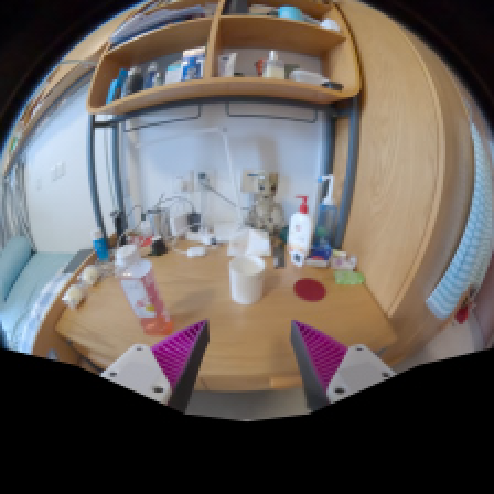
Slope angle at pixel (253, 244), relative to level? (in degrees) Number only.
69
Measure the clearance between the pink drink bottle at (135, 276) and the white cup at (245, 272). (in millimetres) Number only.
144
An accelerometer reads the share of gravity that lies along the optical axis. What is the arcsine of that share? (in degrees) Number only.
31
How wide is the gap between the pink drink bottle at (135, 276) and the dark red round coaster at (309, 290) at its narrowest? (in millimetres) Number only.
293
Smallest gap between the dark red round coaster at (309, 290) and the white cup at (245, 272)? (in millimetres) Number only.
85
